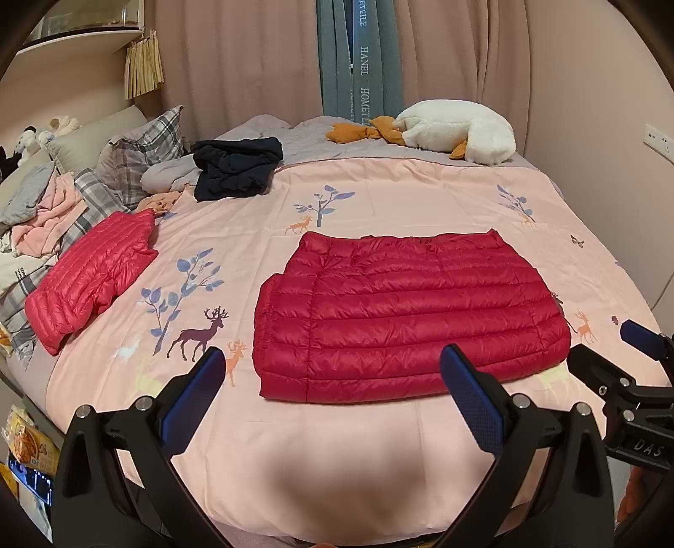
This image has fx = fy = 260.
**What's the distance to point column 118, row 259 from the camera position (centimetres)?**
46.2 cm

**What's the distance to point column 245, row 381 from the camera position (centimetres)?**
30.7 cm

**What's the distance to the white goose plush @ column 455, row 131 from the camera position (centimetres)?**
75.4 cm

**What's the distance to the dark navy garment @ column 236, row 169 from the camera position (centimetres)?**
71.4 cm

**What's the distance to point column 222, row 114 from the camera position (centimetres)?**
124.6 cm

